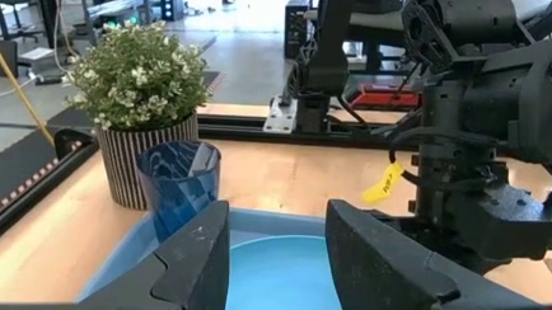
does the spot at pixel <216, 264> sit further than 5 inches away from the lens no
Camera distance of the spot at pixel <369, 257> in inches? Leave out the unit. 3.1
Which of the spot at pixel <229, 108> and the spot at pixel <19, 28> is the camera farther from? spot at pixel <19, 28>
The spot at pixel <52, 195> is how far from the camera in inches? Leave out the unit. 22.9
What's the camera's distance to the spot at pixel <536, 23> in inches? Leave out the unit. 24.2
The spot at pixel <229, 108> is how far from the spot at pixel <216, 264> in inches? Leave out the unit. 31.6
